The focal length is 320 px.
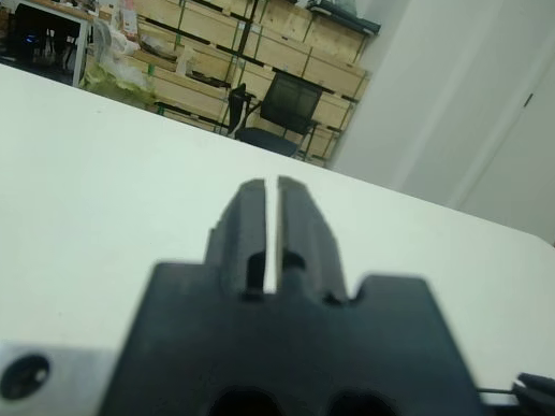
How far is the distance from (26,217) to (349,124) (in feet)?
9.26

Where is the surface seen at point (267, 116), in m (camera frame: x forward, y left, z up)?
(2.527, 0.078, 0.728)

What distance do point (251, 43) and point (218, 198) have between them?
270.7 cm

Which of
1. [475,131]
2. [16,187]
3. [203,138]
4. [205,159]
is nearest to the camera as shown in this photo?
[16,187]

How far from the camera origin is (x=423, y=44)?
8.086ft

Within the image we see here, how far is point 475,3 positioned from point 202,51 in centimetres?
215.3

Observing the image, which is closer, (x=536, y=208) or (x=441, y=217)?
(x=441, y=217)

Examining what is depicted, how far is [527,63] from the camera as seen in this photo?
250.5cm

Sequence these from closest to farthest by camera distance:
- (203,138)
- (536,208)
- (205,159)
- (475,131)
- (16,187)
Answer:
(16,187) → (205,159) → (203,138) → (536,208) → (475,131)

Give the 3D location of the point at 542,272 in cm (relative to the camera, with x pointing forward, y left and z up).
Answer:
(55.8, -46.1, -11.2)

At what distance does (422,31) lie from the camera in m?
2.43

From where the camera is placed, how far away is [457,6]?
236.4cm

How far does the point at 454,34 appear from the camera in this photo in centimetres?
243.6

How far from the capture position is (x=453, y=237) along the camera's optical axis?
0.56m

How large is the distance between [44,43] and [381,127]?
3173 millimetres

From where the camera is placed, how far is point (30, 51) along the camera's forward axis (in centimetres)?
287.0

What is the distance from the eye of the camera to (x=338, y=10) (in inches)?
100.26

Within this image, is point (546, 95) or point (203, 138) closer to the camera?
point (203, 138)

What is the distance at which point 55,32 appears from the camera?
284.7cm

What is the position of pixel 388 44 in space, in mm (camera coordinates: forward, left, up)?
(2468, -849, 1256)

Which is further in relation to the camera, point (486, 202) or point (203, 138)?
point (486, 202)

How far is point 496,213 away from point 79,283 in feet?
9.55

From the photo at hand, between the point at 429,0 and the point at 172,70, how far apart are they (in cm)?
202.7
